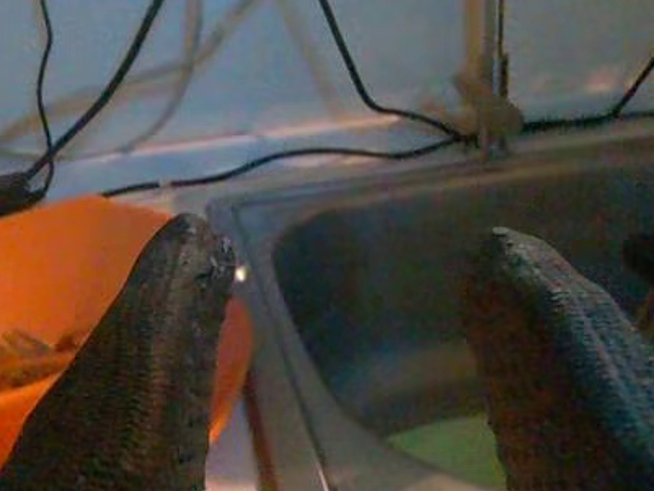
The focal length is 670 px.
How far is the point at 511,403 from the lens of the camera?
83mm

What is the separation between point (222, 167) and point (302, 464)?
373 millimetres

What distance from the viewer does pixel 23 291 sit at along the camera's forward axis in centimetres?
32.7

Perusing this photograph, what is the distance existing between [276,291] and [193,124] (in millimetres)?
236

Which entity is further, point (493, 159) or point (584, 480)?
point (493, 159)

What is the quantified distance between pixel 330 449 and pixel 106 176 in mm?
377

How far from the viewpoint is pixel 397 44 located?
22.58 inches

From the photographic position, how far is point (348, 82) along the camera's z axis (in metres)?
0.583

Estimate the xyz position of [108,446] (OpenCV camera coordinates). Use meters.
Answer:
(-0.020, 0.018, 0.059)

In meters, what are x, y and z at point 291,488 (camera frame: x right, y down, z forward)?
(-0.013, 0.084, 0.231)

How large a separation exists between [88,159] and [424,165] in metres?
0.291

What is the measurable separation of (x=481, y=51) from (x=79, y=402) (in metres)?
0.555

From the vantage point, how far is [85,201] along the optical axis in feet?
1.141

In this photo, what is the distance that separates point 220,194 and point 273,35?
0.143 metres

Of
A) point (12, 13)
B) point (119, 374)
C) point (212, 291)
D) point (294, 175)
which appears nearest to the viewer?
point (119, 374)

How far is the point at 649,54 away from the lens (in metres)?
0.648

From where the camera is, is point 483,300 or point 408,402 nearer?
point 483,300

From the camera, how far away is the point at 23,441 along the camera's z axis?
0.061m

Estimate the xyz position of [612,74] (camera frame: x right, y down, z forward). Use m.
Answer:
(0.277, -0.167, 0.650)

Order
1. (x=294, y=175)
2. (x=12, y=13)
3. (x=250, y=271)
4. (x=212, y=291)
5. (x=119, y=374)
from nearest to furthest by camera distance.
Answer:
(x=119, y=374), (x=212, y=291), (x=250, y=271), (x=12, y=13), (x=294, y=175)

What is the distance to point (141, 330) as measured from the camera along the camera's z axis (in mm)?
72

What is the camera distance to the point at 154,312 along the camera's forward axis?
75mm

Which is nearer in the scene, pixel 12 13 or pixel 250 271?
pixel 250 271
